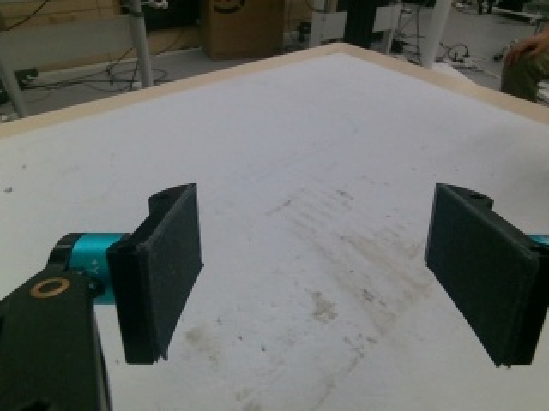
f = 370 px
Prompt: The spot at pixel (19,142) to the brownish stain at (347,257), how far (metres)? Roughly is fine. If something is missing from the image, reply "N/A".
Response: Around 0.32 metres

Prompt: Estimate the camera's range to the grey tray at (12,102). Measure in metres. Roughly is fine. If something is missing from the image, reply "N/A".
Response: N/A

